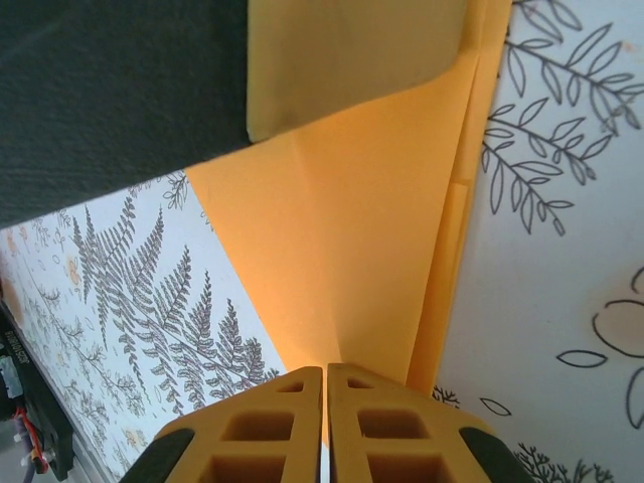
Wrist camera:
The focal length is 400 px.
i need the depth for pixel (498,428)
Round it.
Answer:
8cm.
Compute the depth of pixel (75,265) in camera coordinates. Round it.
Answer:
21cm.
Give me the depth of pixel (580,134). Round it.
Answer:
6cm.
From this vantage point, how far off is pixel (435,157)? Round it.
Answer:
7cm.
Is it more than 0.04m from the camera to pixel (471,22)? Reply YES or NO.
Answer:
YES.
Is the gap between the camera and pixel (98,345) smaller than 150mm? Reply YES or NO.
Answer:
NO.
